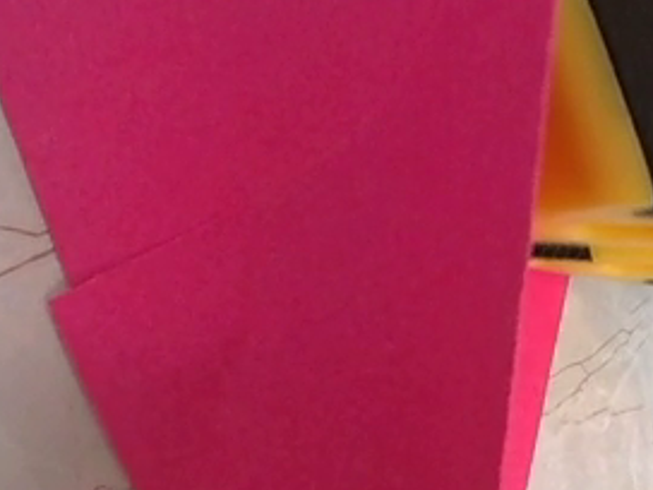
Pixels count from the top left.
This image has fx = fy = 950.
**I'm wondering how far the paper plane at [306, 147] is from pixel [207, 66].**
15 mm

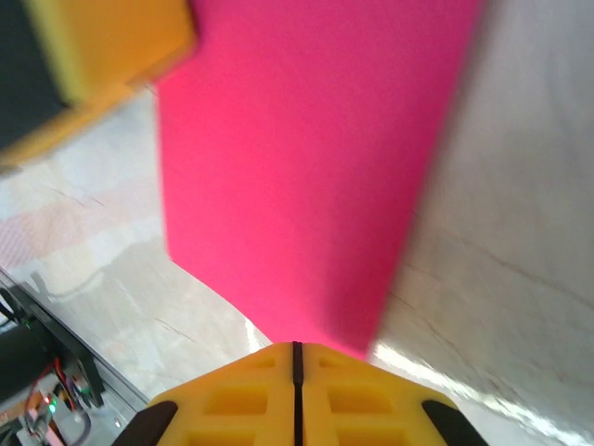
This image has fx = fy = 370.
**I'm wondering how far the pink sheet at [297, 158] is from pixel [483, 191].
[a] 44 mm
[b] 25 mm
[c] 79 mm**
a

